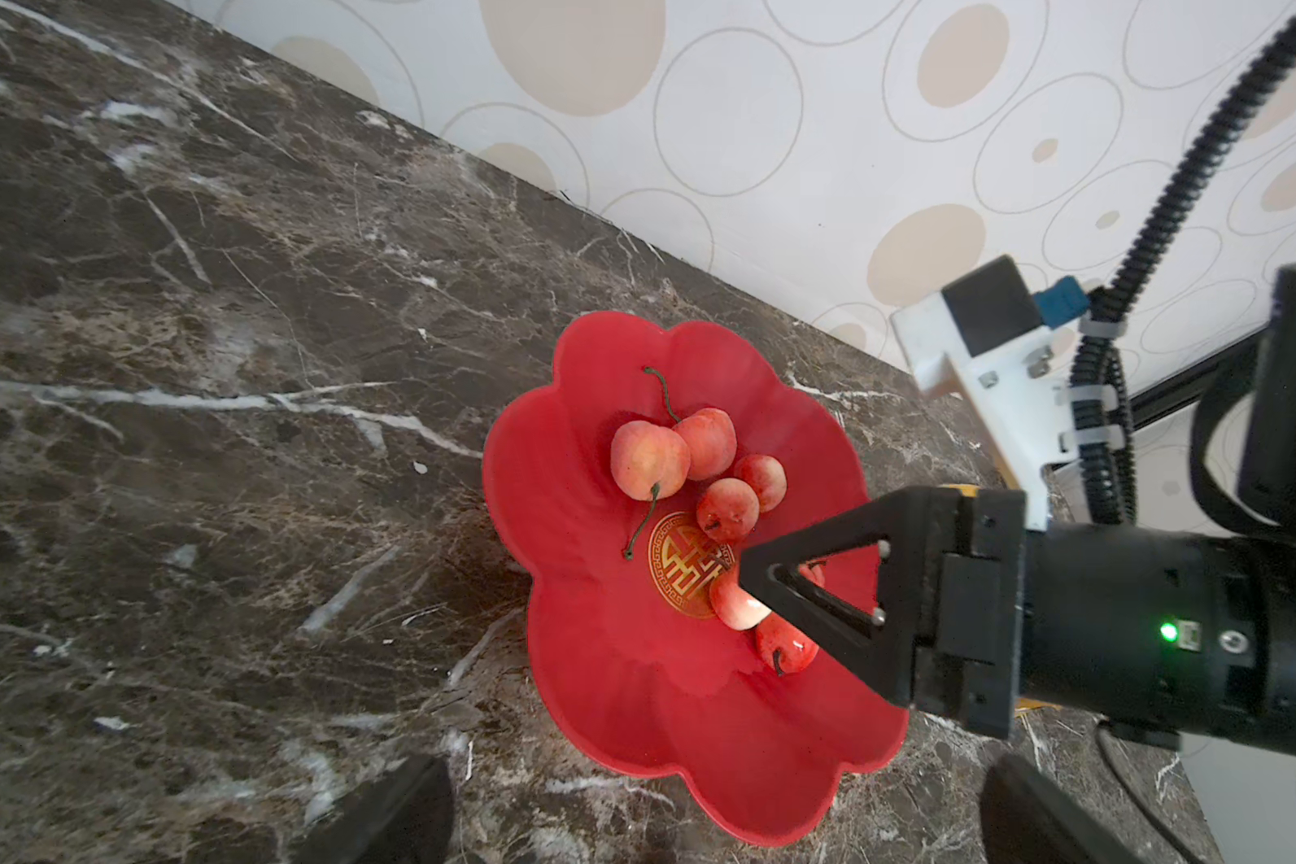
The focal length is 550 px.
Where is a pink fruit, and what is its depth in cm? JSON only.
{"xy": [648, 461], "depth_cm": 27.9}
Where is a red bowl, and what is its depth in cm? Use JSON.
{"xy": [665, 698], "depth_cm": 25.7}
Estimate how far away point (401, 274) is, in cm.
28.6
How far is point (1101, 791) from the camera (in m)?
0.462
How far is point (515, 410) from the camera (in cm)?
22.9
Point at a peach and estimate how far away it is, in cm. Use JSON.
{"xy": [730, 505], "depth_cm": 30.9}
